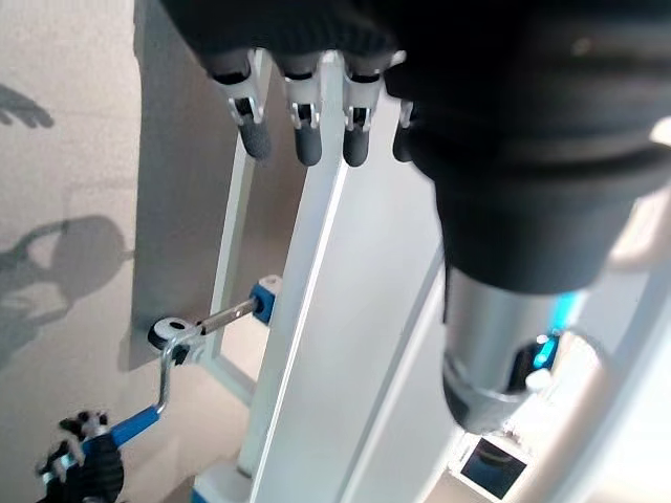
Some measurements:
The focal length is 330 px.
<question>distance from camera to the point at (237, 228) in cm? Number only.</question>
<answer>73.9</answer>
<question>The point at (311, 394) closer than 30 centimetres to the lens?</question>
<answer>No</answer>
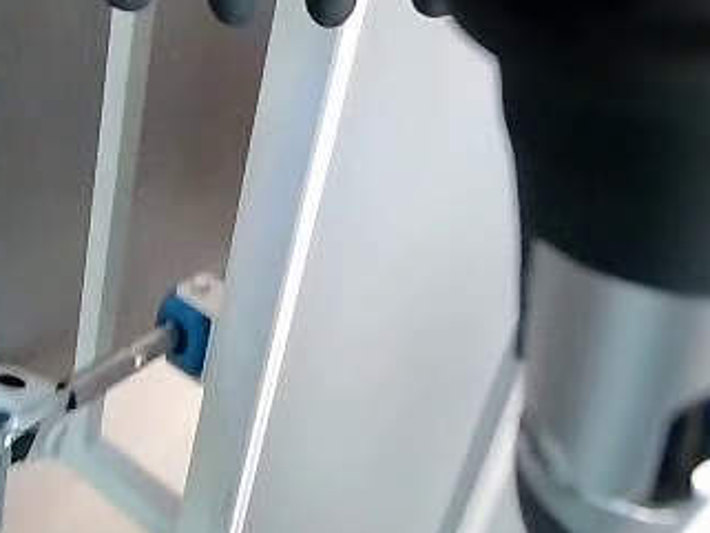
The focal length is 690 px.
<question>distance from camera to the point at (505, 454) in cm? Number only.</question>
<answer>33.9</answer>
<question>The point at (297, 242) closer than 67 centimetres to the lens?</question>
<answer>Yes</answer>
